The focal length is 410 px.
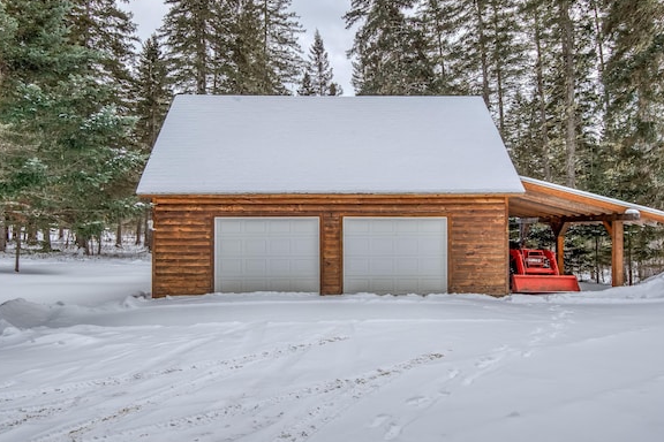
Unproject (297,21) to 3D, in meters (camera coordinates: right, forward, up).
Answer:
(-1.85, 22.13, 10.88)

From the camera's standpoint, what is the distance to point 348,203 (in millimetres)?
9550

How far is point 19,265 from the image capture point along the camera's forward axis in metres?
16.9

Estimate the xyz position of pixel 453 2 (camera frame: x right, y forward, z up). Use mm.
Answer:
(5683, 18959, 10213)

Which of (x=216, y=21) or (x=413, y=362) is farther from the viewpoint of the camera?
(x=216, y=21)

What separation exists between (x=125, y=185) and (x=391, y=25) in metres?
12.8

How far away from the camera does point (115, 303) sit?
28.5ft

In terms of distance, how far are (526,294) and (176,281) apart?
332 inches

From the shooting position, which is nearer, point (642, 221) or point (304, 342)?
point (304, 342)

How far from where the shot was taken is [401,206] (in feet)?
31.4

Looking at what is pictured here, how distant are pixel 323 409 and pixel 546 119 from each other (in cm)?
1912

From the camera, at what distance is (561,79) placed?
16748 millimetres

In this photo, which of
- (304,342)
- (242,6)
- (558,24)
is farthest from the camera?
(242,6)

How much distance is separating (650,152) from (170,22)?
1886 cm

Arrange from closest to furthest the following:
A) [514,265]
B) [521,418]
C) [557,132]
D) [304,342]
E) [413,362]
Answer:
1. [521,418]
2. [413,362]
3. [304,342]
4. [514,265]
5. [557,132]

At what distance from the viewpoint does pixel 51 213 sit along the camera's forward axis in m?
9.86

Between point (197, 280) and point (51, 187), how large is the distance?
12.4ft

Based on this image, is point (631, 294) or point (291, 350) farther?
point (631, 294)

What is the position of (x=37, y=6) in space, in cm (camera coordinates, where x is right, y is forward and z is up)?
(-616, 856, 450)

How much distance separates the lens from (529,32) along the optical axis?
17400mm

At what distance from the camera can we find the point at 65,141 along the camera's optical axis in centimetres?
876

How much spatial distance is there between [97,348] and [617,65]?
1340 cm

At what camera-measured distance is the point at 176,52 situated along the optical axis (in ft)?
59.7
